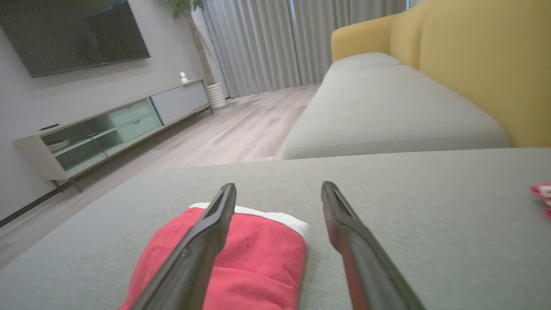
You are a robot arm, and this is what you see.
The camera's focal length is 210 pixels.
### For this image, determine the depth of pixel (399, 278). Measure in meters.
Maybe 0.059 m.

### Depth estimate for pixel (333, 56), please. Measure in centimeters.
258.6 cm, roughly.

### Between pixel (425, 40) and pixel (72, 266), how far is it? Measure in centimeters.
That's roughly 163.2 cm.

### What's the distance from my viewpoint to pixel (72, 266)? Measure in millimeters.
About 313 mm.

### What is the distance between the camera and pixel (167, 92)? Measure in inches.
Roughly 92.9 in.

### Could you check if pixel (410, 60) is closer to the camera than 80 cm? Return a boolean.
False

